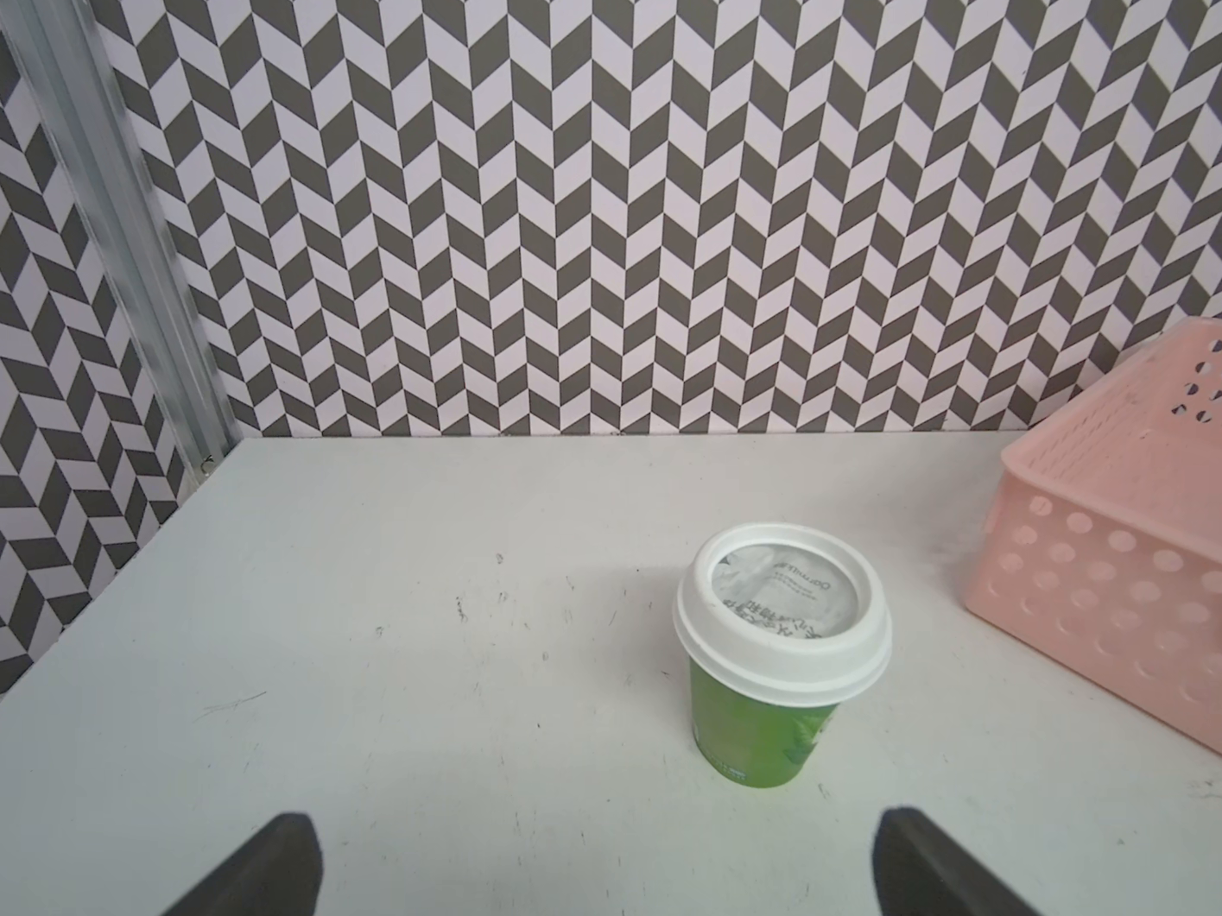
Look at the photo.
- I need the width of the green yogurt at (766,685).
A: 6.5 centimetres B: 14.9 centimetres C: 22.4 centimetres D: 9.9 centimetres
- A
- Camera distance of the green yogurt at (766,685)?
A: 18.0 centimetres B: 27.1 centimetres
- A
